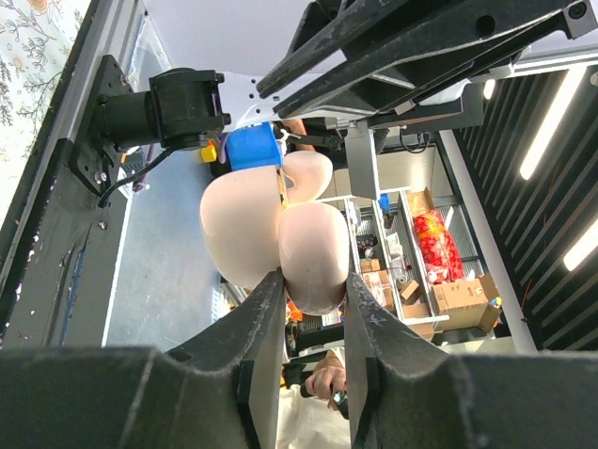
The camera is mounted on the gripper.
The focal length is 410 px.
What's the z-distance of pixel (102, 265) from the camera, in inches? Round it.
18 inches

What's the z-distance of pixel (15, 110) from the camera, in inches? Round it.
15 inches

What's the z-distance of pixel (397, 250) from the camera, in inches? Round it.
166 inches

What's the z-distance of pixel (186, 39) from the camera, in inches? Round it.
30 inches

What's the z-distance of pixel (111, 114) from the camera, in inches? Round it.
19 inches

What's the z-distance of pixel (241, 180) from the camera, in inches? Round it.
5 inches

